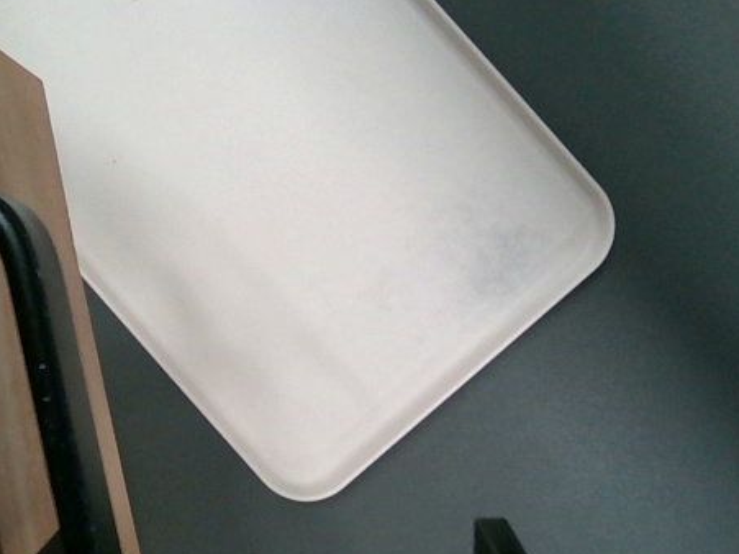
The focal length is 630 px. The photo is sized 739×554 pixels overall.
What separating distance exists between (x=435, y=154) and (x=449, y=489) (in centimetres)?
20.6

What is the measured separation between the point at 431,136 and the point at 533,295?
115 mm

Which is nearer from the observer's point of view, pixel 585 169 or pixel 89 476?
pixel 89 476

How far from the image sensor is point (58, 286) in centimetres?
13.0

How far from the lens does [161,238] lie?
385 millimetres

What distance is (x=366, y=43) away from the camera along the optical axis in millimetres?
391

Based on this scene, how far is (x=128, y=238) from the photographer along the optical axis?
0.384 meters

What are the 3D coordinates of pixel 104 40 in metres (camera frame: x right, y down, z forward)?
(-0.164, -0.146, 0.385)

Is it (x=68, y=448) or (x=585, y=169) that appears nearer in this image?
(x=68, y=448)

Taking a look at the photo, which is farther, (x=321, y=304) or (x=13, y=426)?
(x=321, y=304)

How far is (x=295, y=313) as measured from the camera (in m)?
0.388

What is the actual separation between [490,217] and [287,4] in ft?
0.587

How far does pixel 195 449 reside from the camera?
1.262 feet

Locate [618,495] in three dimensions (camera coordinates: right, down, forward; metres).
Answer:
(0.153, 0.136, 0.394)

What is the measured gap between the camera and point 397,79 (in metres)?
0.392

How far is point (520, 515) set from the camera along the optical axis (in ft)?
1.285

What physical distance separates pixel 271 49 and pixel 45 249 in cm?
29.0

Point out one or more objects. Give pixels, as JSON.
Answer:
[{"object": "black wire bar handle", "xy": [53, 361]}]
